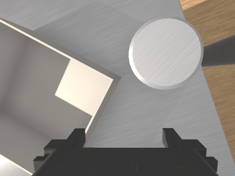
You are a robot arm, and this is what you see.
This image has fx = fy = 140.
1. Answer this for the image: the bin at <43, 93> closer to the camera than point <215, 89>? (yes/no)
yes
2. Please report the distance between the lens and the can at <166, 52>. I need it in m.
It's roughly 0.137 meters from the lens.
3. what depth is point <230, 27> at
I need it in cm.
Its depth is about 100.4 centimeters.
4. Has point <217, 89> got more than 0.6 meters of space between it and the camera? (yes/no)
yes
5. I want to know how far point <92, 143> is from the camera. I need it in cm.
Close to 28.0 centimeters.
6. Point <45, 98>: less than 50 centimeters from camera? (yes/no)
yes
